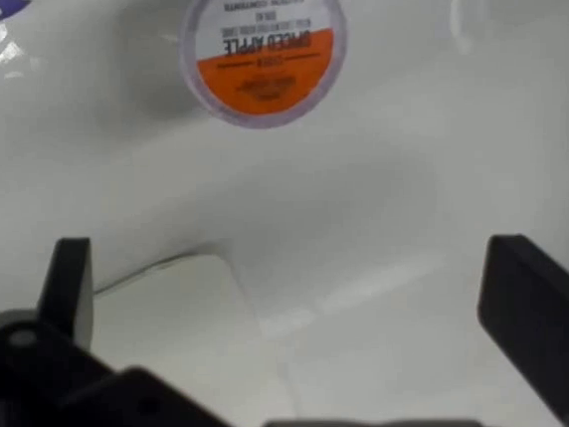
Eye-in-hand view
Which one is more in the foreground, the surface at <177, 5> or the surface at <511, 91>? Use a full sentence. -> Of the surface at <177, 5> and the surface at <511, 91>, the lower depth value goes to the surface at <177, 5>.
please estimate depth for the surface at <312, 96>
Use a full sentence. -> The picture puts the surface at <312, 96> at a depth of 22.1 centimeters.
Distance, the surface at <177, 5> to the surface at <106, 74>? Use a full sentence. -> The distance separating the surface at <177, 5> and the surface at <106, 74> is roughly 3.4 centimeters.
